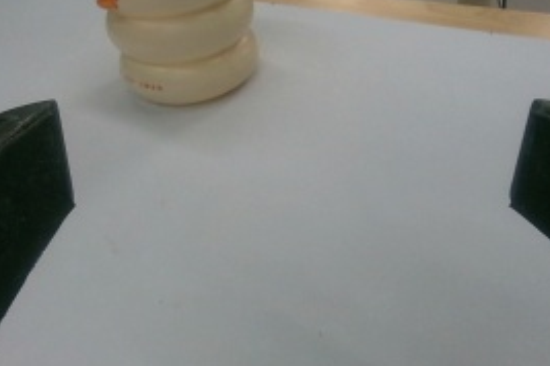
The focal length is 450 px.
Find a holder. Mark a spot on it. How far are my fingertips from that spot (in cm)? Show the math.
Where the fingertips would meet: pixel (294, 153), depth ≈ 11.2 cm
Holder: pixel (176, 27), depth ≈ 27.4 cm
Ahead = object depth − fingertip depth = 27.4 − 11.2 = 16.2 cm
Right of the fingertips ≈ -5.9 cm
Down from the fingertips ≈ -6.7 cm
Straight-line distance = √(ahead² + right² + down²) = √(16.2² + (-5.9)² + (-6.7)²) = 18.5 cm
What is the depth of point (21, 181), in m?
0.07
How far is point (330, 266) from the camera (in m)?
0.19
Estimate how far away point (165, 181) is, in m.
0.25
